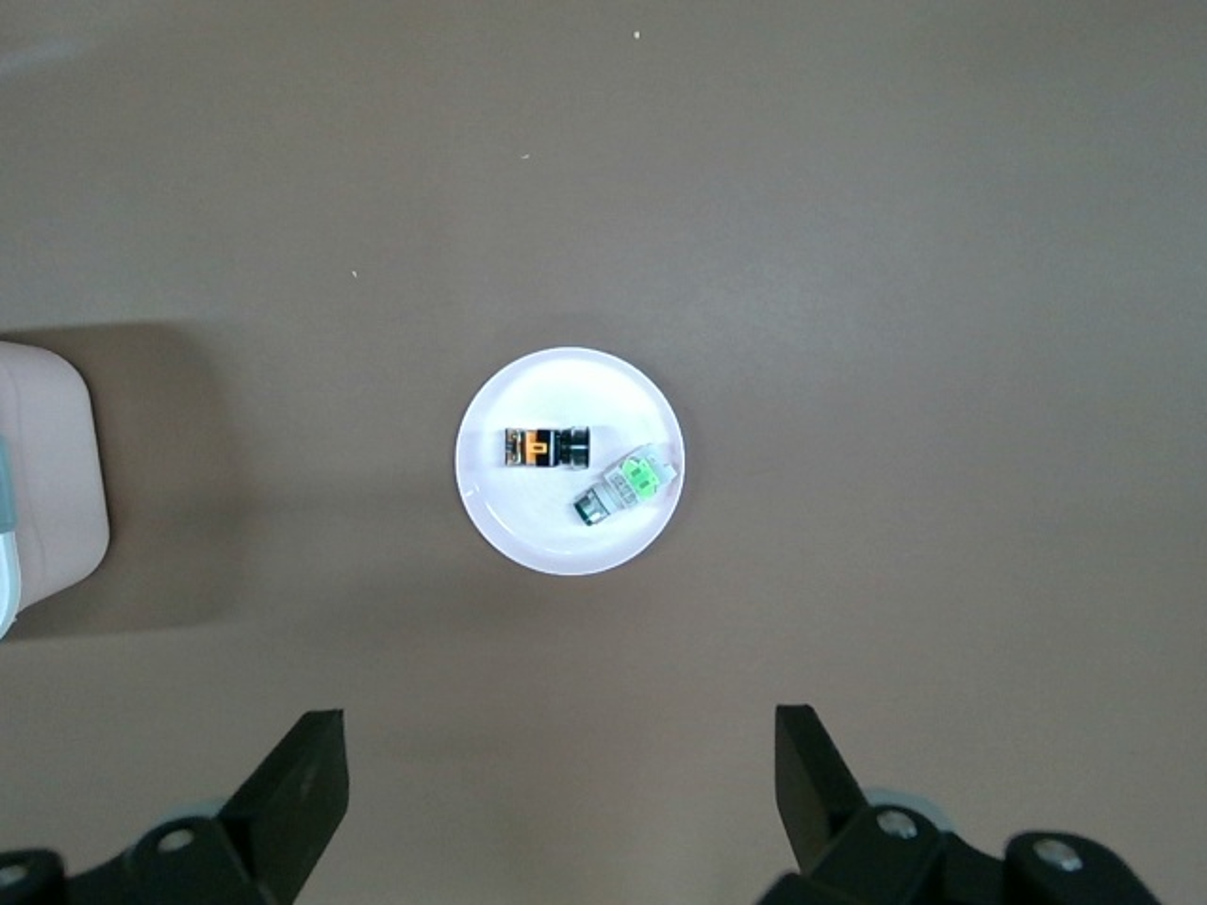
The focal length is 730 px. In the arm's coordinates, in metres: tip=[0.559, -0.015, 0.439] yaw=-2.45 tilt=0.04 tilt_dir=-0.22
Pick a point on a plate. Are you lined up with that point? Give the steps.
Plate: pixel (559, 387)
Spot straight below the gripper: (602, 484)
Error right in the picture ≈ -0.034 m
Error up in the picture ≈ 0.079 m
Picture right, in the arm's axes = (cos(yaw), sin(yaw)) = (cos(-2.45), sin(-2.45)) = (-0.770, -0.638)
Picture up, in the arm's axes = (-sin(yaw), cos(yaw)) = (0.638, -0.770)
Move = error right · picture right + error up · picture up = -0.034 · (-0.770, -0.638) + 0.079 · (0.638, -0.770) = (0.077, -0.039) m
Target = tip + move = (0.559, -0.015) + (0.077, -0.039) = (0.636, -0.054) m
Distance to move = √(0.077² + (-0.039)²) = 0.086 m
Lined up (within 0.02 m)? 0.086 ≥ 0.02, so no
